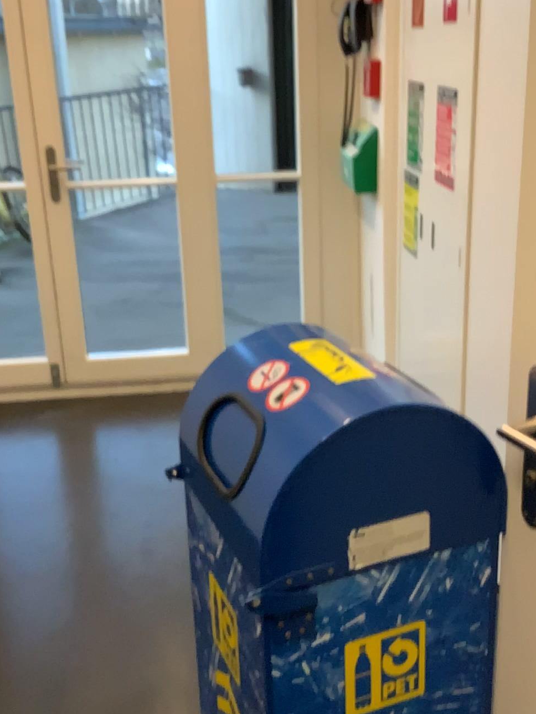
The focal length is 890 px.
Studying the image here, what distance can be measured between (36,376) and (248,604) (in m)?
3.02

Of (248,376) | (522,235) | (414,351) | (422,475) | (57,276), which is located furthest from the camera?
(57,276)

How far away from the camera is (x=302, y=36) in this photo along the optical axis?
11.4 feet

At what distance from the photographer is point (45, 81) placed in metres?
3.60

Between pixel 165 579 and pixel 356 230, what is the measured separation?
5.78 ft

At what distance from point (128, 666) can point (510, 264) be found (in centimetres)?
142

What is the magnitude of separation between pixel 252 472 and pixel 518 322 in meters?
0.40

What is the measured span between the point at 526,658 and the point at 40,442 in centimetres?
270

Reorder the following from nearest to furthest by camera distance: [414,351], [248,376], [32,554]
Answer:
[248,376], [32,554], [414,351]

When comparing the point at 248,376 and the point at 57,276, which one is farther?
the point at 57,276

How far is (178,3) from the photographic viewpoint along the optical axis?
3487 millimetres

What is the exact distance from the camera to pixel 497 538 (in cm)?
129

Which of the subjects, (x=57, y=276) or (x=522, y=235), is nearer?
(x=522, y=235)

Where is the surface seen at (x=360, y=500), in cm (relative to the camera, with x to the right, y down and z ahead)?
(12, 19, 117)

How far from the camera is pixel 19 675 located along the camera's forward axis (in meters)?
2.31

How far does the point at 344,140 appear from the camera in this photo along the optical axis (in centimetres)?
372

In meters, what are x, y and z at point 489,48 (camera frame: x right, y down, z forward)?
(0.56, -0.78, 2.23)

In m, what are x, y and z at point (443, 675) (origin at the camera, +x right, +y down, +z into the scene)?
(0.26, 0.47, 1.33)

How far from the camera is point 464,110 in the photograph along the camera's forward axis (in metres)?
2.42

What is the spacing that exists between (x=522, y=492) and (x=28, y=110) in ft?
9.73

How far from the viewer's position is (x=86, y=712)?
2.18 meters

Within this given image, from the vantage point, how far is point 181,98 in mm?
3585
